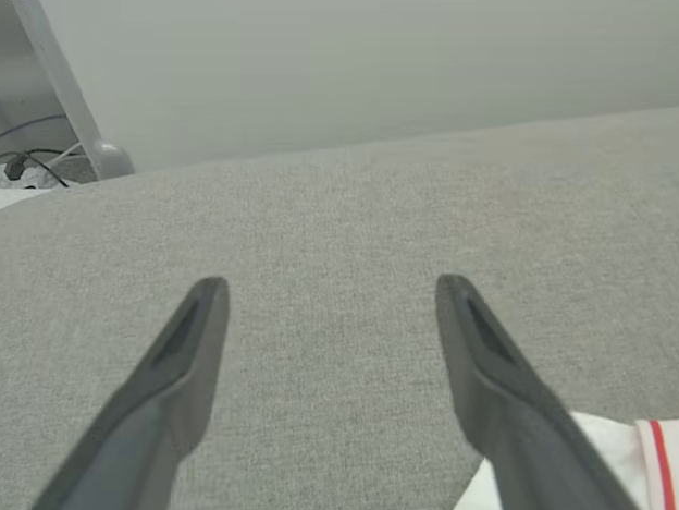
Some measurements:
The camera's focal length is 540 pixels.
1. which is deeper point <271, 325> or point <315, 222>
point <315, 222>
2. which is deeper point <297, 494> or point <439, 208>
point <439, 208>
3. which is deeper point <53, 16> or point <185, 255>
point <53, 16>
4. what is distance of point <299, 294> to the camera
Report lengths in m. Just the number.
0.287
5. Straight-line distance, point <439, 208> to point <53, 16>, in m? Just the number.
0.467
